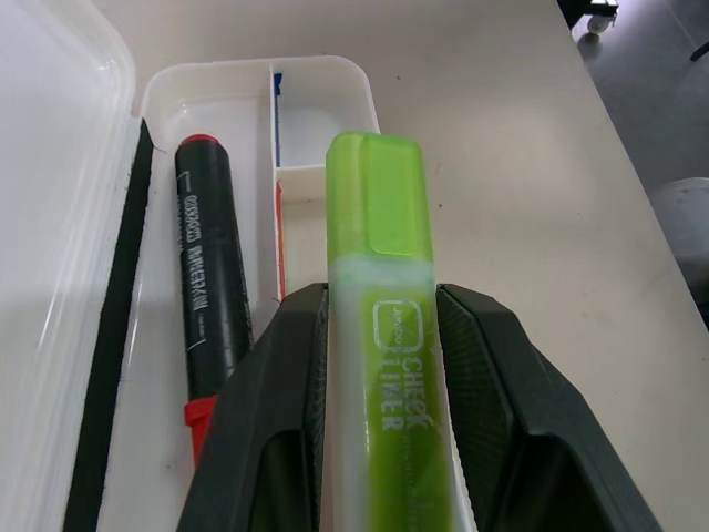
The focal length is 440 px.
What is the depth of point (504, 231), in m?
0.15
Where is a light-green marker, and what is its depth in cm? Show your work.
Position in the image: (383, 344)
Edge pixels: (332, 335), (435, 330)
Span in the image = √((435 − 332)² + (335 − 330)²) = 103 px
Actual span ≈ 2.1 cm
Distance = focal length × actual span ÷ span in the image = 440 × 2.1 ÷ 103 = 9.0 cm
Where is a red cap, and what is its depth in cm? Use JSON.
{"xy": [199, 412], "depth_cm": 10.3}
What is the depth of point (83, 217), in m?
0.14
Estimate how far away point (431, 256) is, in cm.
10.1
